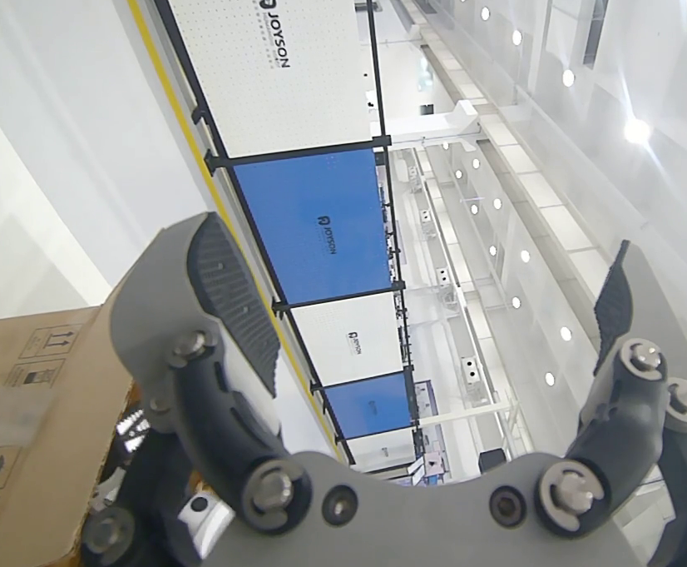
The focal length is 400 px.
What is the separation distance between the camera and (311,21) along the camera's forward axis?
2.12 m

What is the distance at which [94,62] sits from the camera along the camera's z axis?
1.69 metres

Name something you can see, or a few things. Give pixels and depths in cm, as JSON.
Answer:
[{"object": "cardboard box", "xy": [7, 419], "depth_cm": 36.4}]

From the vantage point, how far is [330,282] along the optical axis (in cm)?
366.2

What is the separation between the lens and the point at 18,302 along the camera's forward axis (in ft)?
1.77

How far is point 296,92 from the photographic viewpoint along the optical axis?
2.42 metres

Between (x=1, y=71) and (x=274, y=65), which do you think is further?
(x=274, y=65)

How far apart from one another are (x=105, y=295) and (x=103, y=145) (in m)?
1.35

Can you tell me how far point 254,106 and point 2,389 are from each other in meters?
2.43

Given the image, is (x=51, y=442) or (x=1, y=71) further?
(x=1, y=71)

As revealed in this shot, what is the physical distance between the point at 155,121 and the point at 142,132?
161 mm

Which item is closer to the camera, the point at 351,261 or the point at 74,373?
the point at 74,373

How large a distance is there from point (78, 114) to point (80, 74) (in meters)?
0.17

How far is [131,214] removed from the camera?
1905 mm

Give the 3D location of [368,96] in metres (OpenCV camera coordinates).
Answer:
(0.156, -1.275, 2.594)

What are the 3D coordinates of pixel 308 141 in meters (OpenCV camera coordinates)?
(-0.245, -0.956, 2.665)

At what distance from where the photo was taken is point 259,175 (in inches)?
112.21

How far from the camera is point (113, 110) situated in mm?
1811
